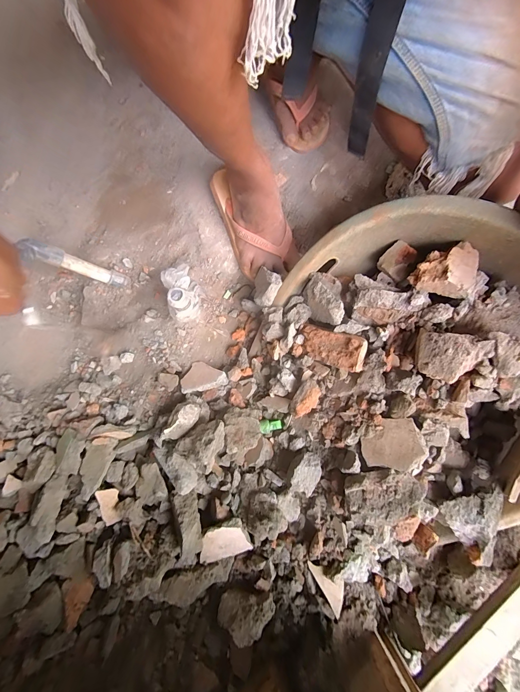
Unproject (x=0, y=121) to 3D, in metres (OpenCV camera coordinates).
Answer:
(-0.531, -0.460, 0.600)

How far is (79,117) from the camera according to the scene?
595 mm

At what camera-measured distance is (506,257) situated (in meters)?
0.36

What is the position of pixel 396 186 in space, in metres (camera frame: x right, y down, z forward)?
(0.243, -0.284, 0.523)

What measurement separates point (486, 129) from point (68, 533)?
27.91 inches

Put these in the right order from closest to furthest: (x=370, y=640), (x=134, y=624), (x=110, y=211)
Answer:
(x=370, y=640) < (x=134, y=624) < (x=110, y=211)

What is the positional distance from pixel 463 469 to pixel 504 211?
317 mm

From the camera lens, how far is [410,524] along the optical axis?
39.4 cm

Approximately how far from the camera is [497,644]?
337 mm

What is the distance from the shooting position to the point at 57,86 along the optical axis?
607 millimetres

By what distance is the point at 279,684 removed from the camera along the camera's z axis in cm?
32.4

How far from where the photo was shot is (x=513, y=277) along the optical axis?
38.2 cm

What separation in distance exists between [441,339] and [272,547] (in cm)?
34.5

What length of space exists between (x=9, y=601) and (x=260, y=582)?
1.000 feet

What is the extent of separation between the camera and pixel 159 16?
174 millimetres

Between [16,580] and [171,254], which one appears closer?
[16,580]

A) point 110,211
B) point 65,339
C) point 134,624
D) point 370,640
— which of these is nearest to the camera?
point 370,640

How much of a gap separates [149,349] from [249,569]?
1.147 feet

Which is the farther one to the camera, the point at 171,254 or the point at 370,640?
the point at 171,254

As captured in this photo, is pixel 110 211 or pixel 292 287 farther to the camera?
pixel 110 211

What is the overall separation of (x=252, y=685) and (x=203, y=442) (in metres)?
0.28

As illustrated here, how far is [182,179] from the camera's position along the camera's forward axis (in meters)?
0.56

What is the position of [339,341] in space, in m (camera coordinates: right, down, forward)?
(0.109, -0.006, 0.404)
